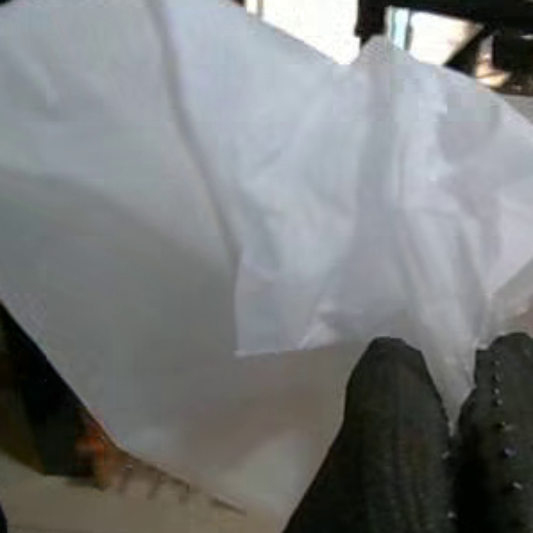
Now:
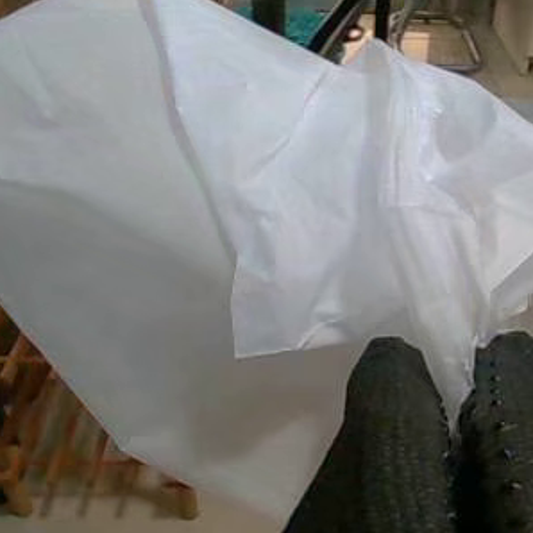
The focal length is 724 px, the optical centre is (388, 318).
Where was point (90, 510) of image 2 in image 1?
[160, 493]
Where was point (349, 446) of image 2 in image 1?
on the gripper
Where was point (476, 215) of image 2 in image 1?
moved
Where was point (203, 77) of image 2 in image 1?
moved
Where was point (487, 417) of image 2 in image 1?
on the gripper
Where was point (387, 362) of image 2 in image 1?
on the gripper
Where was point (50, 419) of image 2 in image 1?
hidden
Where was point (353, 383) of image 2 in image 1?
on the gripper
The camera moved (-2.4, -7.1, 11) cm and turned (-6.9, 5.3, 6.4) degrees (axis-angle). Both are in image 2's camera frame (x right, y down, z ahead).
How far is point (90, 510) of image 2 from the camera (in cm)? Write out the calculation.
Match in image 1: (160, 493)
Lens distortion: small
Without the rotation = (160, 493) rotated by (6.9, -5.3, -6.4) degrees = (107, 435)
Disparity in y = 435 - 510 = -75 px
Pixels from centre = 435 - 318 = 117 px
Depth = (focal length * move down - pixels from centre * move ahead) / disparity = (724 * (-7.1) - 117 * 11) / (-75) = (-5140.4 - 1287) / (-75) = -6427.4 / (-75) = 85.7 cm
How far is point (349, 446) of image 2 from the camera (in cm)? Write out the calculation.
Match in image 1: it moves with the camera, so can't triangulate
Depth: about 6.8 cm
